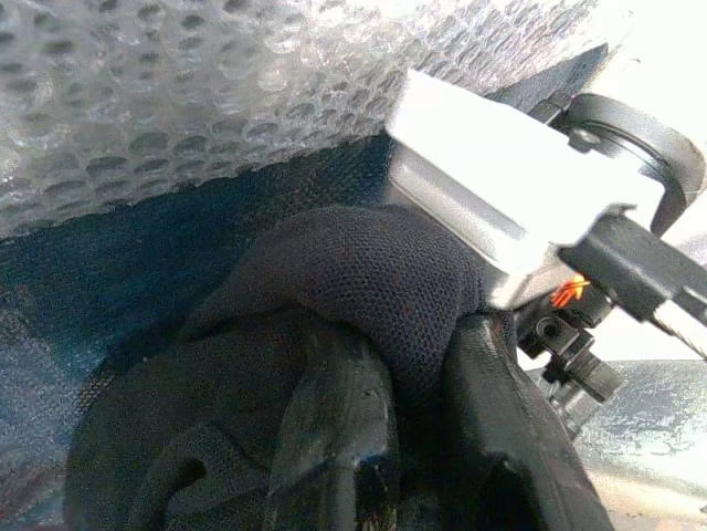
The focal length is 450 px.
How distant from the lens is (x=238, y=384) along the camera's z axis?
0.348 ft

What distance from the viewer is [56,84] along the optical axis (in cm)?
7.6

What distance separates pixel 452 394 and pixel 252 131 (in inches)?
3.19

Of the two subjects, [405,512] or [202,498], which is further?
[202,498]

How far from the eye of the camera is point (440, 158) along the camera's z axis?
0.290ft

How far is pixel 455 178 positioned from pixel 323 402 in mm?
49

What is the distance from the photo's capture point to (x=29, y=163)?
0.285ft

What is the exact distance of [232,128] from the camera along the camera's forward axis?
0.356 feet

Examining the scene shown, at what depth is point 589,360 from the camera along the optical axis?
16.5cm

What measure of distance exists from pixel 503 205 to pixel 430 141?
2.0 centimetres

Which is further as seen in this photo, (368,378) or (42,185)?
(42,185)

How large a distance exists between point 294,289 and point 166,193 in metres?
0.059

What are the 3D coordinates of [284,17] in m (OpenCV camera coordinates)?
(-0.014, -0.047, 0.086)

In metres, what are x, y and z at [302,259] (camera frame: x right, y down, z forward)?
(-0.010, -0.001, 0.079)

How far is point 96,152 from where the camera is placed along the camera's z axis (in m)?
0.093

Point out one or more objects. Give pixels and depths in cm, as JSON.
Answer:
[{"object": "bunched dark knit garment", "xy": [366, 277], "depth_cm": 7.1}]

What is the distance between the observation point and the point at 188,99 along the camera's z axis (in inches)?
3.65

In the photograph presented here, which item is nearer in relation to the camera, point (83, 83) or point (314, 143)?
point (83, 83)
